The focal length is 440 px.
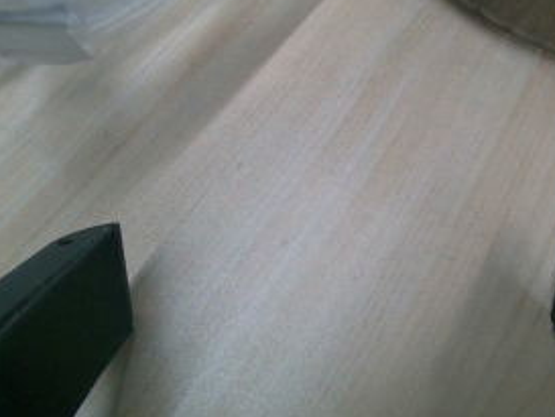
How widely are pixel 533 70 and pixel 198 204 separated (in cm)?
10.5

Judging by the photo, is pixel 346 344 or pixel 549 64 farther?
pixel 549 64

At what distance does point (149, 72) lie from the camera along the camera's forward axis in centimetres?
13.1

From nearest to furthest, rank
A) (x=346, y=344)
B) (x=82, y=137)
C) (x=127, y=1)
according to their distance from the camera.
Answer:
1. (x=346, y=344)
2. (x=82, y=137)
3. (x=127, y=1)

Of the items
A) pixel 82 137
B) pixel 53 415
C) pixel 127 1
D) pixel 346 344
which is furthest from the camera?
pixel 127 1

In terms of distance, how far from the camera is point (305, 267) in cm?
10.1

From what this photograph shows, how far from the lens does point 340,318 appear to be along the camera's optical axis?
0.313ft

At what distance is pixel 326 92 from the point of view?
125 millimetres

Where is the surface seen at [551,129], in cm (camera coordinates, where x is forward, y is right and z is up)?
(11.7, 7.5, 2.2)

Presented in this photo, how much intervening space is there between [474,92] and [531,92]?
16 millimetres

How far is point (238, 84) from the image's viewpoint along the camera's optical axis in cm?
12.7

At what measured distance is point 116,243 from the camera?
0.265 feet

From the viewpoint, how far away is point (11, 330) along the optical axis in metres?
0.057

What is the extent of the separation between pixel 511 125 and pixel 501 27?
0.039 meters

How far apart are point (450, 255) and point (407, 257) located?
1.0cm

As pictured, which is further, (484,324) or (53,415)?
(484,324)

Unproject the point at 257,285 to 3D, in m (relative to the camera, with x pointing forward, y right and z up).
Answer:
(0.099, -0.004, -0.017)

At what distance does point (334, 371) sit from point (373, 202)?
41 mm

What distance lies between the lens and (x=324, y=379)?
0.090m

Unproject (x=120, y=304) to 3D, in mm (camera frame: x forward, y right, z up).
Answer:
(81, -28, -17)

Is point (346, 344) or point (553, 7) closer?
point (346, 344)

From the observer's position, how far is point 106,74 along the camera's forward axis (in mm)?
131
